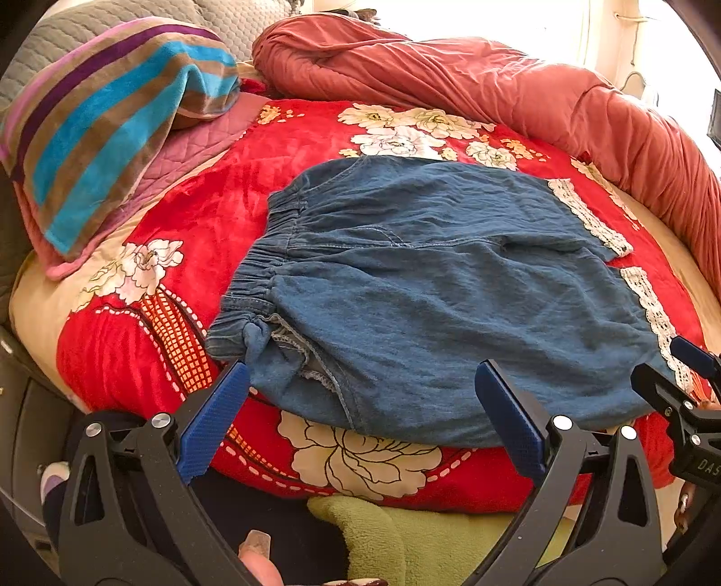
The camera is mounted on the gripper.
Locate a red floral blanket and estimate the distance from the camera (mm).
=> [216, 211], 291 millimetres
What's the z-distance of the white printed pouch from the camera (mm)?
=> I can't spot any white printed pouch.
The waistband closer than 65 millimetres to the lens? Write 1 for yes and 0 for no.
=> 0
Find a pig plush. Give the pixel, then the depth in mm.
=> This image doesn't seem to have a pig plush in it.
